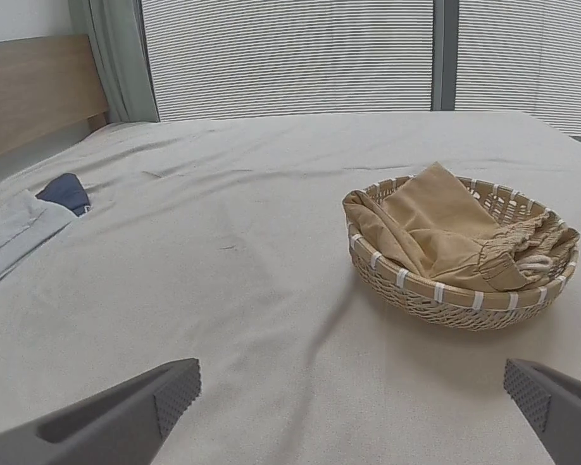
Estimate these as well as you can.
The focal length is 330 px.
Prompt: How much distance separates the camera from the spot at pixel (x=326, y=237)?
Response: 50.3cm

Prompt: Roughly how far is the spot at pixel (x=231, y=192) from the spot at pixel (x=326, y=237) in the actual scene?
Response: 27.2cm

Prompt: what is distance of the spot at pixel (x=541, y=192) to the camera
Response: 53.1cm

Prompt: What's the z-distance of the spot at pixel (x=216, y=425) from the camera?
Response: 27.1cm

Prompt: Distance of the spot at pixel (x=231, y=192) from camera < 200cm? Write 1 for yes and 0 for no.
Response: 1

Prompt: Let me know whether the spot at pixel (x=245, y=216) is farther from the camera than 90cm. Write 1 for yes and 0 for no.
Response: 0

